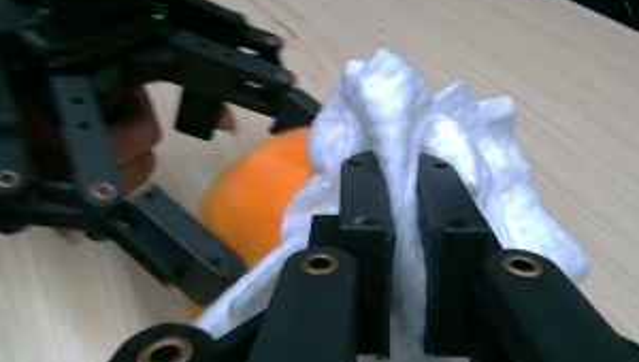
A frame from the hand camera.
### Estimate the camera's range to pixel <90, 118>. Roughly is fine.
6 in

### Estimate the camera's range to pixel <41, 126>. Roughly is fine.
6 in

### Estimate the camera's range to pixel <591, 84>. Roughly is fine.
15 in

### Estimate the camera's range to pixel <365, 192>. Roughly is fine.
3 in

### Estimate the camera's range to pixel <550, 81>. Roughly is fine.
15 in

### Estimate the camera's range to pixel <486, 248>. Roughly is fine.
3 in

